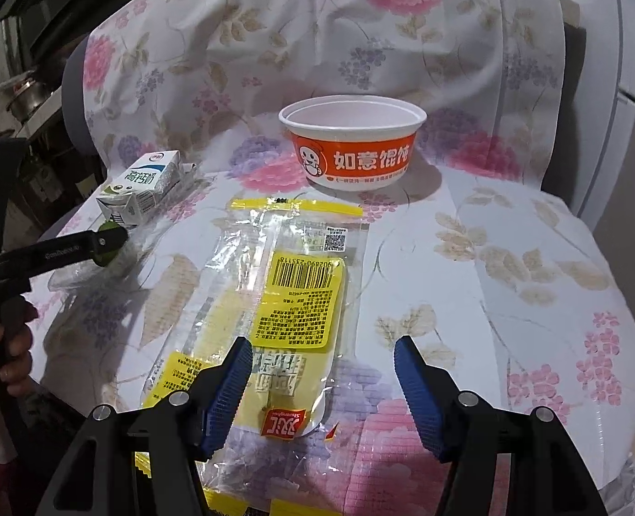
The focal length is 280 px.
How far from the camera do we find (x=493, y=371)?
4.83 inches

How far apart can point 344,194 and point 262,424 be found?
21.6 centimetres

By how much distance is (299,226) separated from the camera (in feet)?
0.777

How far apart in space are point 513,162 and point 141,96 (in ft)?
1.733

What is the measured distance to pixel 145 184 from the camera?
0.881 ft

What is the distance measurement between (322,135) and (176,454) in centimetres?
22.8

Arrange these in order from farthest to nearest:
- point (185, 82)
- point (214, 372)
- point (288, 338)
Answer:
point (185, 82), point (288, 338), point (214, 372)

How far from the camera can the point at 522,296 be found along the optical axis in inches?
5.99

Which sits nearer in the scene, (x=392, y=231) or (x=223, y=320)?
(x=223, y=320)

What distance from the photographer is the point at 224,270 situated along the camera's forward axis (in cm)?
20.4

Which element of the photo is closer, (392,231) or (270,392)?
(270,392)

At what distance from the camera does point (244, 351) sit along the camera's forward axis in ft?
0.345

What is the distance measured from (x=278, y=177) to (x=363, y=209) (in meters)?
0.113

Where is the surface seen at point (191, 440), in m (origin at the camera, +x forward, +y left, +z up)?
(0.059, 0.034, -0.048)

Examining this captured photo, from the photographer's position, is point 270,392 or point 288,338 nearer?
point 270,392

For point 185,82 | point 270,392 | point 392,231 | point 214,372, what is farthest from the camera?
point 185,82

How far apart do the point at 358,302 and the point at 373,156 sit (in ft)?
0.422

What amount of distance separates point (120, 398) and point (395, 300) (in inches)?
7.72

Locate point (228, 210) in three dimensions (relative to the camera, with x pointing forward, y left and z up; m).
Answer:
(0.263, 0.087, 0.047)

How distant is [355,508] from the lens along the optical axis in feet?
0.289

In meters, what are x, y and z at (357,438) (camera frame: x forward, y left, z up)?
(0.113, -0.019, -0.085)

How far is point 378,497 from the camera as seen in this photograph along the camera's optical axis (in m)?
0.090

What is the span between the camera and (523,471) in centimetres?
4.3
